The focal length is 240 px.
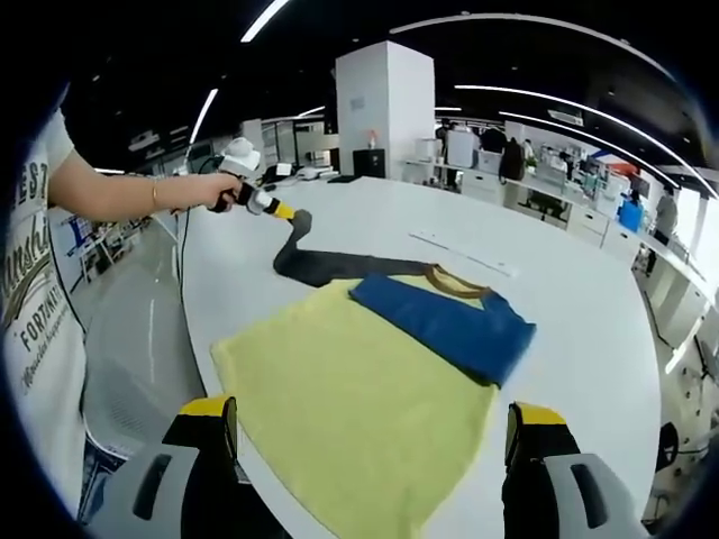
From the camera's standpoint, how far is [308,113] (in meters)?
4.97

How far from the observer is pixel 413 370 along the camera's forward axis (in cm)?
28.4

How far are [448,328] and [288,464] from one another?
0.918ft

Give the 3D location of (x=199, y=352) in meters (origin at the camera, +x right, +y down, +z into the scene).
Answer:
(-0.274, 0.097, 0.306)

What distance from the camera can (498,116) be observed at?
14.967 feet

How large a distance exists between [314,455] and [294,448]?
0.02m

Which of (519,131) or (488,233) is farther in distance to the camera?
(519,131)

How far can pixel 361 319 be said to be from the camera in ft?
1.19

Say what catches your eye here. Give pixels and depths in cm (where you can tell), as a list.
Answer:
- garment (348, 394): 26.0 cm
- white pillar (382, 112): 227.8 cm
- bench (584, 326)

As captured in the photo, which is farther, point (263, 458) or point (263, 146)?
point (263, 146)

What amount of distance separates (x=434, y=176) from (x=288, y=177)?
215.0cm

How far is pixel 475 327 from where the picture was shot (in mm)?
335

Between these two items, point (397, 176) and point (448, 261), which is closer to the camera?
point (448, 261)

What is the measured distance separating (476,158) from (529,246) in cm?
206.4

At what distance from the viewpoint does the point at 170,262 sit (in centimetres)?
57.8

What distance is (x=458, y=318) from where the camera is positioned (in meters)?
0.35

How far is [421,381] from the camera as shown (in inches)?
10.65

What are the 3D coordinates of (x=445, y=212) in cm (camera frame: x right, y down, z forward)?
(27.8, -28.7, 79.4)
